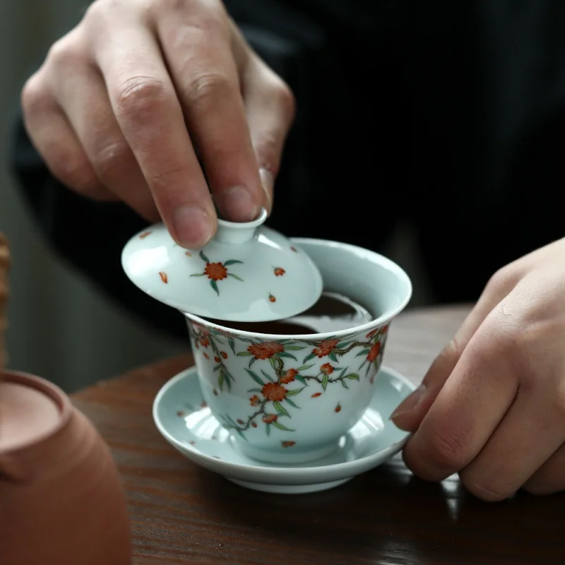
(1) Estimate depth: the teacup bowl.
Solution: ~480 mm
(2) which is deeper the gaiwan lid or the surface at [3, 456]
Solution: The gaiwan lid
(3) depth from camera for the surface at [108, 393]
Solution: ~569 mm
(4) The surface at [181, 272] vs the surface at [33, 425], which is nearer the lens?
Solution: The surface at [33, 425]
